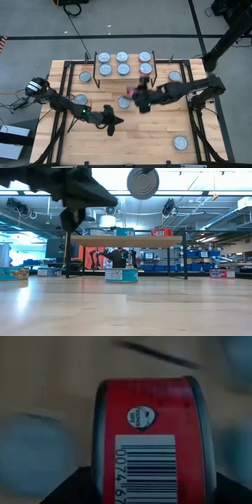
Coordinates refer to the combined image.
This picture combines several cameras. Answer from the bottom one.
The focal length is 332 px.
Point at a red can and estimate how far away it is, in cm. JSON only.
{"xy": [153, 489], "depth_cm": 8.5}
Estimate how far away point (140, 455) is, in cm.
8.8
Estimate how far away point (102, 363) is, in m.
0.450
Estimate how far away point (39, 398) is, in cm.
38.9
